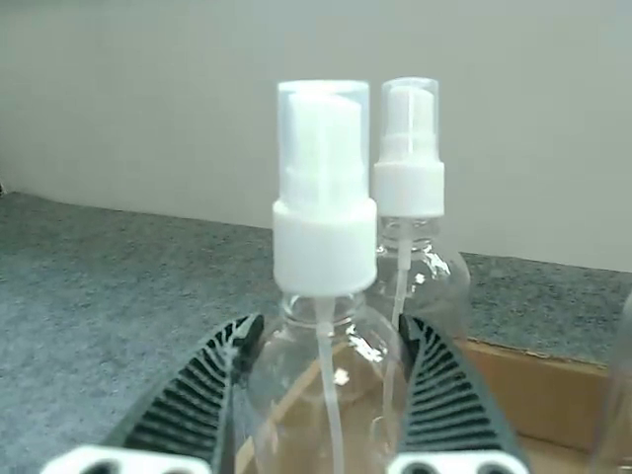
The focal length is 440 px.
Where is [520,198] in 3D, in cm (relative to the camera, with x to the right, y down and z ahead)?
(13.5, -2.7, 31.1)

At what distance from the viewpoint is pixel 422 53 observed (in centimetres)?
29.9

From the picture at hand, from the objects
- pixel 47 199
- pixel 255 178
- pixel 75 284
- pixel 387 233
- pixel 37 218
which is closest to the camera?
pixel 387 233

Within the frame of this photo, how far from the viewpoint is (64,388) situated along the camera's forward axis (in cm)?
23.7

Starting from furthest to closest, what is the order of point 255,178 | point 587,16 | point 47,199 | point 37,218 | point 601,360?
point 47,199, point 37,218, point 255,178, point 587,16, point 601,360

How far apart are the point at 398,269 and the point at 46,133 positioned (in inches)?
19.81

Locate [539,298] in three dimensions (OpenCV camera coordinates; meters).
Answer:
(0.132, 0.038, 0.278)

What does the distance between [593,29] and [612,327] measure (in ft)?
0.556

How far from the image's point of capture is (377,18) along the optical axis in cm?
30.2

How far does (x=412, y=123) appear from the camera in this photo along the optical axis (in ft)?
0.429

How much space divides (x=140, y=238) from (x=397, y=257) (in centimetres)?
33.7

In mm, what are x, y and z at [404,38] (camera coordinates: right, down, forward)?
(52, -134, 300)

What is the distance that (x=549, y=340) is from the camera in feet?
0.795

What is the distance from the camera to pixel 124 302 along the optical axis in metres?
0.314

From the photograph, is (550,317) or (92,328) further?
(92,328)

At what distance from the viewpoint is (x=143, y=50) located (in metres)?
0.394

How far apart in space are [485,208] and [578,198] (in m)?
0.059

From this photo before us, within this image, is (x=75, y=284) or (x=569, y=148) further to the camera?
(x=75, y=284)

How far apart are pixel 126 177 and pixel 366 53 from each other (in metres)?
0.295

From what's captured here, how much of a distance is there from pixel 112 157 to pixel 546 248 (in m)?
0.421

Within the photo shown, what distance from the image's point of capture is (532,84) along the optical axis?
0.917 feet

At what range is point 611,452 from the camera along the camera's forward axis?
0.166 m

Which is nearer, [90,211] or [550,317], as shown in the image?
[550,317]
